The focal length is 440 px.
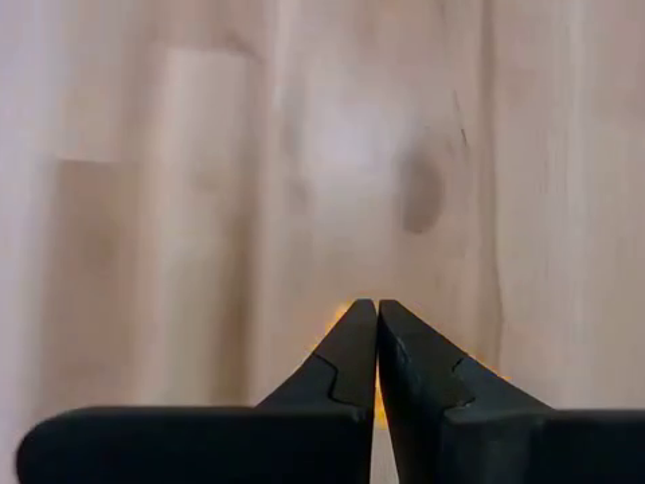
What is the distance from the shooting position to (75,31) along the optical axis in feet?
0.58

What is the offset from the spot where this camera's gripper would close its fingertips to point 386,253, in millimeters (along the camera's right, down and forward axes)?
(11, -16, 59)

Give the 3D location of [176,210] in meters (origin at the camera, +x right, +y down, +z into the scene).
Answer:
(-0.057, -0.012, 0.172)

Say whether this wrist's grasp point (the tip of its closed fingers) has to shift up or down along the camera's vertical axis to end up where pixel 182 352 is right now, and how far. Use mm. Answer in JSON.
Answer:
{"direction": "down", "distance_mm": 22}

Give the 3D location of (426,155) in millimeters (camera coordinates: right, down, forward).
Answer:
(41, -34, 171)

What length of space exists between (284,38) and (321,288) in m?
0.10

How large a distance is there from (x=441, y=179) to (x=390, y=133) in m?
0.03

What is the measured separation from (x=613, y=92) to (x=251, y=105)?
14.6 centimetres

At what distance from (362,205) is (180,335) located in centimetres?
8.6

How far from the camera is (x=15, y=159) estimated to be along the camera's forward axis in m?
0.17

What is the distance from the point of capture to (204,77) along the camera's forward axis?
6.92 inches

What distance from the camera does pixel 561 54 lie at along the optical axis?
0.17 m

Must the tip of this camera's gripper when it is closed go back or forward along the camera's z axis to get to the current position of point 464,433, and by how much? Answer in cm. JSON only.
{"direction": "back", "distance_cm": 5.7}

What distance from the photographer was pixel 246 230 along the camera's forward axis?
170 millimetres

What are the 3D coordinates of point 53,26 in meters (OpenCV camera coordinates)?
(-0.109, -0.087, 0.179)

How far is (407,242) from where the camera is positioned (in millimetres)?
168

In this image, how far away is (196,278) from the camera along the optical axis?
16.9 centimetres

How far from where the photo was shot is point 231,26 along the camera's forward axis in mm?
177

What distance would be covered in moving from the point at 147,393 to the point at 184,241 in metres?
0.06

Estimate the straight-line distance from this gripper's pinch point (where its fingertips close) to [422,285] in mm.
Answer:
63

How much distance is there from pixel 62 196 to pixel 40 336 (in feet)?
0.18

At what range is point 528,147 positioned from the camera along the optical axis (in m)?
0.17
